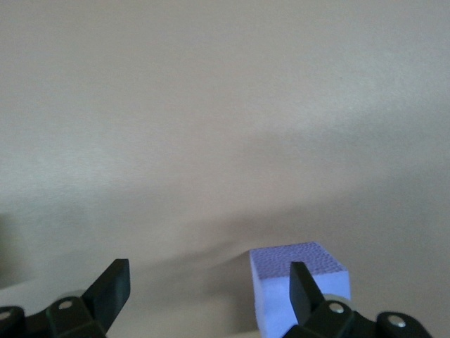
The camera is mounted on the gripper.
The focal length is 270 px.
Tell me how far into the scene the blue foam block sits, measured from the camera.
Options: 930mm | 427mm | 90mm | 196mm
196mm
